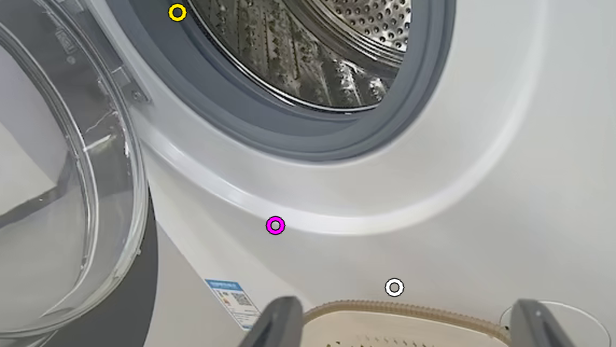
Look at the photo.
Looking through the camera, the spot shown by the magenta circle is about fifty-six centimetres away.
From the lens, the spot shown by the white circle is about fifty-three centimetres away.
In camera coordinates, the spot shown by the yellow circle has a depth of fifty-three centimetres.
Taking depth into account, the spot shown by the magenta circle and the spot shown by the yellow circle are twenty-two centimetres apart.
